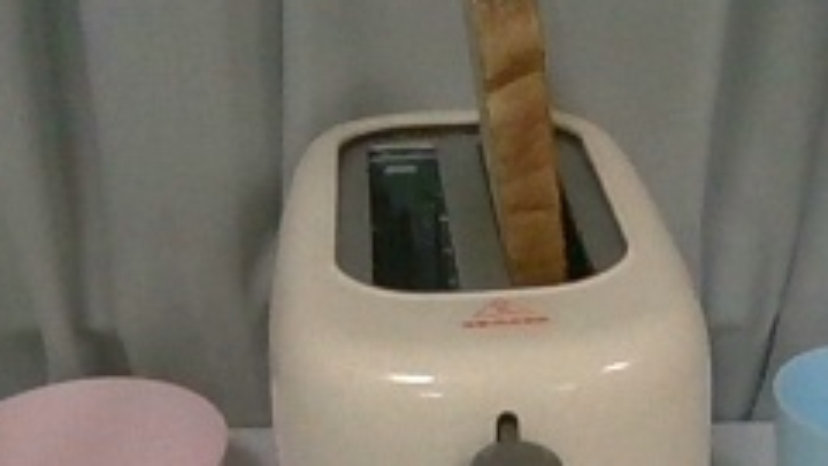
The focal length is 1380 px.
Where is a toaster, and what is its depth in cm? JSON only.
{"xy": [491, 447], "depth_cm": 35.9}
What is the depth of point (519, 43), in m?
0.414
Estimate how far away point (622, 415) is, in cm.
37.3
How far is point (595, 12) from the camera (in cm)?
50.8
